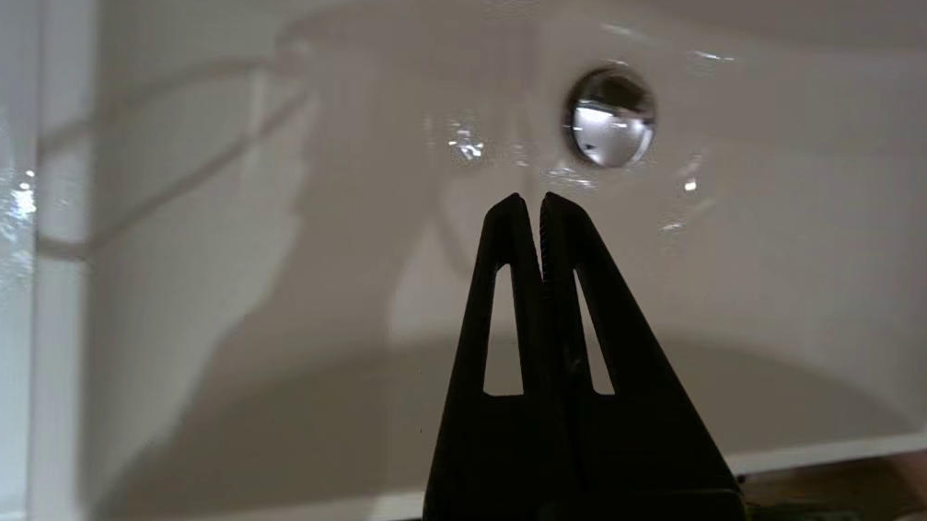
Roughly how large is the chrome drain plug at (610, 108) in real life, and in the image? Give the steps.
Real size ≈ 6.6 cm
Endpoints: (604, 169), (615, 67)
Size in pixels = √((615 − 604)² + (169 − 67)²) = 103 px
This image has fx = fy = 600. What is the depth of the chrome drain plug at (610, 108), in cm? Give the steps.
Depth = focal length × real size ÷ size in pixels = 600 × 6.6 ÷ 103 = 38.4 cm
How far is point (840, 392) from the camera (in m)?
0.482
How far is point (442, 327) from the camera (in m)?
0.359
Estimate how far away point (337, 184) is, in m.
0.324
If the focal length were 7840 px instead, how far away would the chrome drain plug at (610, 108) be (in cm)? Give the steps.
Depth = focal length × real size ÷ size in pixels = 7840 × 6.6 ÷ 103 = 502.4 cm
